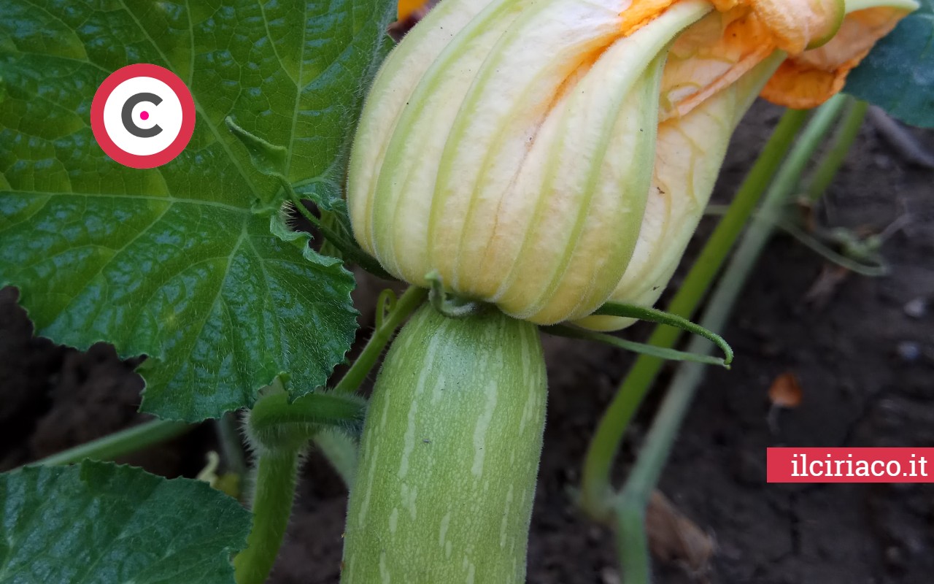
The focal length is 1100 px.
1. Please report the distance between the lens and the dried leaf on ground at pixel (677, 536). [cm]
40.3 cm.
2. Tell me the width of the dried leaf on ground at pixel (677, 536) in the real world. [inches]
0.7 in.
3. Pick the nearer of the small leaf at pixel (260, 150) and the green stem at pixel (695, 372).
The small leaf.
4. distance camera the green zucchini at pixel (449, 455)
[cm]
25.3 cm.
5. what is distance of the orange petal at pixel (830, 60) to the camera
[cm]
28.4 cm.
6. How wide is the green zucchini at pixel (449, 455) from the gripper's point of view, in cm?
4.1 cm.
